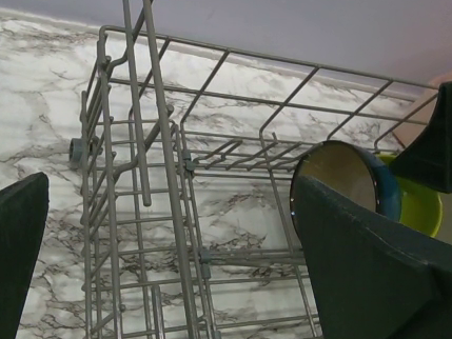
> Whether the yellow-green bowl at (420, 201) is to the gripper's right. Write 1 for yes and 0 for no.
1
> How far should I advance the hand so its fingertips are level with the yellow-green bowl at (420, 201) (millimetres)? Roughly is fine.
around 142 millimeters
